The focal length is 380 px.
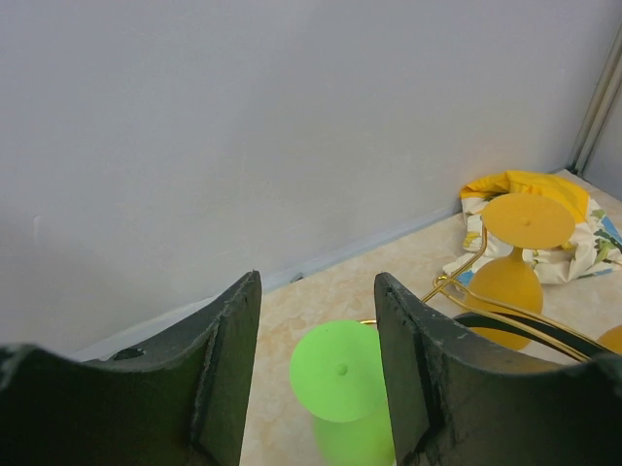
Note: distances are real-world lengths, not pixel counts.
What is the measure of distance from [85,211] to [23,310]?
7.37 inches

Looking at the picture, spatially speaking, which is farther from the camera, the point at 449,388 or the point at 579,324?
the point at 579,324

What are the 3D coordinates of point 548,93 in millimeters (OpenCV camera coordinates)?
(416, -251, 672)

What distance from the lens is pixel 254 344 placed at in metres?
0.134

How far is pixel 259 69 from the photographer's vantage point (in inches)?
18.05

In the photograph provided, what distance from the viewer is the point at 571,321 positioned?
0.542 metres

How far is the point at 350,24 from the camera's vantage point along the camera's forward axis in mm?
468

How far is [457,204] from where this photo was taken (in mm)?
754

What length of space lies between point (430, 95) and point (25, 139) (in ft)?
1.737

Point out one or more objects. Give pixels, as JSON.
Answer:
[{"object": "green glass", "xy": [340, 373]}]

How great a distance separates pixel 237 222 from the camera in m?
0.584

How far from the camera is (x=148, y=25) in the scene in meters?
0.389

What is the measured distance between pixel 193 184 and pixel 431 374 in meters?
0.491

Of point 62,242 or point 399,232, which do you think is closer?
point 62,242

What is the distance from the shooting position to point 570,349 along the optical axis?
23.7cm

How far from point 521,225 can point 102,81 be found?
17.56 inches

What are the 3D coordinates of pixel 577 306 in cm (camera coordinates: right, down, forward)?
(38.9, 10.8, 55.8)
